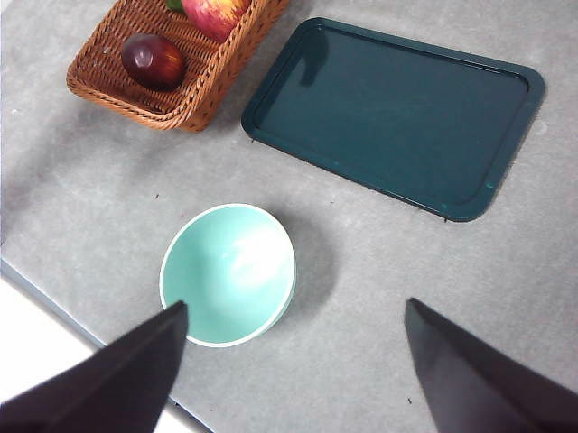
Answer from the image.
Could a hand that only just wraps around the plum at <154, 61> manage to wrap around the dark green tray at <393, 112>? -> no
Suppose a fan blew on the dark green tray at <393, 112> from the side that faces the centre of the picture. Which way would it get pushed, left or right? -> right
